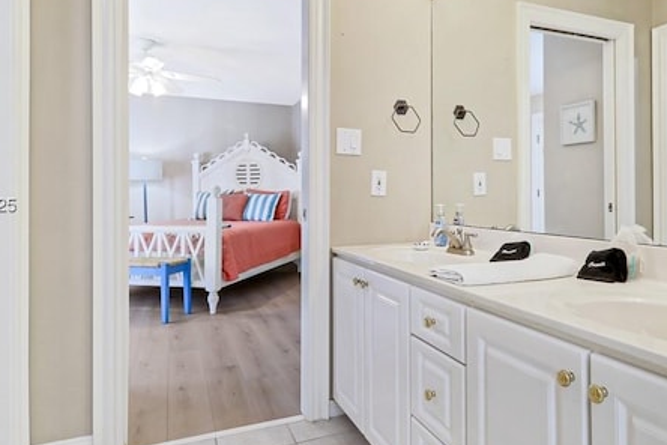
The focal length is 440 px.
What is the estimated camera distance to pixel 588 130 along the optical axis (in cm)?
137

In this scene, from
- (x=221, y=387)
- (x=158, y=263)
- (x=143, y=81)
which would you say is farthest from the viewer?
(x=143, y=81)

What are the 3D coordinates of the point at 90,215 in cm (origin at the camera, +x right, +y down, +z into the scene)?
(-88, -3, 172)

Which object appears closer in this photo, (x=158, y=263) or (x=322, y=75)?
(x=322, y=75)

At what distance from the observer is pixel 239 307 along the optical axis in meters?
4.17

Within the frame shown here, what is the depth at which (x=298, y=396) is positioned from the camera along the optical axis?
7.46 feet

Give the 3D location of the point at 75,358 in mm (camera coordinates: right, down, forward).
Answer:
(-922, 490, 1728)

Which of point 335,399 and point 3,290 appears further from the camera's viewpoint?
point 335,399

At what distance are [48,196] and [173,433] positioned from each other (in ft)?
3.56

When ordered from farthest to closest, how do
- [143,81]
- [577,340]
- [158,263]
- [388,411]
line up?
[143,81] > [158,263] > [388,411] > [577,340]

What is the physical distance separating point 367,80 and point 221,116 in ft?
16.9

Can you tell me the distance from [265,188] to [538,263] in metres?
5.38

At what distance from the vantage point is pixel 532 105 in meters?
1.60

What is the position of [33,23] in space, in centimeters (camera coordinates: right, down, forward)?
(-104, -70, 164)

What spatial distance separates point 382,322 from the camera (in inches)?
59.8

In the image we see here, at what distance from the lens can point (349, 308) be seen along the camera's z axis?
181 centimetres

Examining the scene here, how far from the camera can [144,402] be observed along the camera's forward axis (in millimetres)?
2284

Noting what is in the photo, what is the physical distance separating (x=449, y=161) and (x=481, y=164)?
0.19 m

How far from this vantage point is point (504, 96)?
1.76 metres

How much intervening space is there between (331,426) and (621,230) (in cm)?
142

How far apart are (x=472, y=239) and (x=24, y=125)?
5.72 ft

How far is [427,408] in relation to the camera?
1.24 m

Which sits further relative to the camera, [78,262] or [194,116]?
[194,116]
